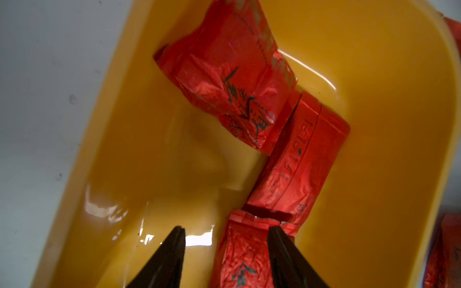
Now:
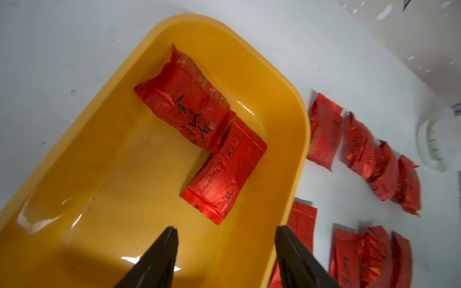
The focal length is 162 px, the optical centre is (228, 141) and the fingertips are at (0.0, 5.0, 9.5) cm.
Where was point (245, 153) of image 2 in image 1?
[320, 145]
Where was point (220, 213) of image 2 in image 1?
[292, 229]
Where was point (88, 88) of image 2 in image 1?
[89, 86]
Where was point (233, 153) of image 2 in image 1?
[305, 149]
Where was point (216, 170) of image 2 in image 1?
[283, 178]
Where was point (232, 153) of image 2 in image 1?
[303, 149]
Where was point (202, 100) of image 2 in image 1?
[260, 75]
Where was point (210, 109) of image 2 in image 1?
[271, 89]
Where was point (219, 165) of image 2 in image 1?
[286, 171]
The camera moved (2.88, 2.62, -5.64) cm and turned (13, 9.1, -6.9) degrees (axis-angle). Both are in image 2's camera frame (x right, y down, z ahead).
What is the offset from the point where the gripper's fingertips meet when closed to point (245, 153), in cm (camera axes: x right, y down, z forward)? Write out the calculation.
Match in image 1: (320, 145)
Lens distortion: small
Corrected for the turn = (320, 145) rotated by (-13, -9.1, 6.9) degrees = (288, 190)
Disparity in x = 288 − 245 = 43 px
Pixels from centre = 288 − 228 = 60 px
Depth = (focal length × move right − pixels from centre × move ahead) ÷ disparity = (162 × 2.88 − 60 × (-5.64)) ÷ 43 = (466.56 − (-338.4)) ÷ 43 = 804.96 ÷ 43 = 18.7 cm
Right of the camera = (x − centre x) × depth ÷ focal length = (245 − 228) × 18.7 ÷ 162 = 2.0 cm
Down from the camera = (y − centre y) × depth ÷ focal length = (153 − 141) × 18.7 ÷ 162 = 1.4 cm
Offset = (right, down, depth) − fingertips = (2.0, 1.4, 18.7) − (0.0, 5.0, 9.5) = (2.0, -3.6, 9.2) cm
Between the fingers? no
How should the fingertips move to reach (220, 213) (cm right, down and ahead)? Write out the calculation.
Match in image 1: (292, 229)
Lens distortion: small
Corrected for the turn = (292, 229) rotated by (-13, -9.1, 6.9) degrees = (258, 285)
Disparity in y = 285 − 213 = 72 px
Pixels from centre = 285 − 141 = 144 px
Depth = (focal length × move down − pixels from centre × move ahead) ÷ disparity = (162 × 2.62 − 144 × (-5.64)) ÷ 72 = (424.44 − (-812.16)) ÷ 72 = 1236.6 ÷ 72 = 17.2 cm
Right of the camera ≈ -0.8 cm
Down from the camera ≈ 7.2 cm
Offset = (right, down, depth) − fingertips = (-0.8, 7.2, 17.2) − (0.0, 5.0, 9.5) = (-0.8, 2.2, 7.7) cm
Between the fingers? no
